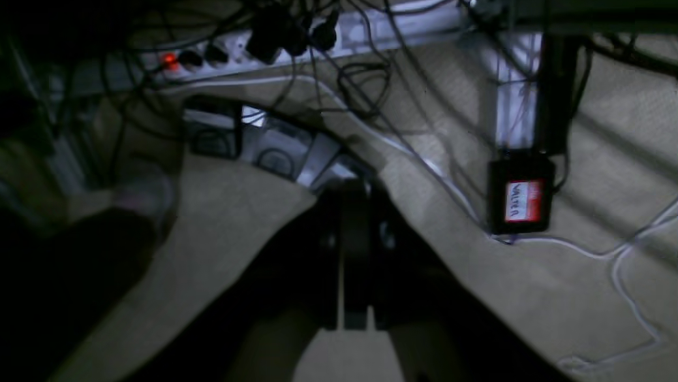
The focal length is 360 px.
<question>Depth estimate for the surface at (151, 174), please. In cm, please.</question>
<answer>It's about 68.4 cm away.</answer>
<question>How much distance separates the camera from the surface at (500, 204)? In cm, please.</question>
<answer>Somewhere near 61.1 cm.</answer>
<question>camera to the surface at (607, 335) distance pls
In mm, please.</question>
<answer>Approximately 777 mm.</answer>
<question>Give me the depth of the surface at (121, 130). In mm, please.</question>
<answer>The surface at (121, 130) sits about 654 mm away.</answer>
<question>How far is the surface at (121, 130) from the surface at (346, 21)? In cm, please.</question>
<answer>44.4 cm</answer>
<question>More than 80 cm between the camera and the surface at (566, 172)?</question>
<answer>no</answer>
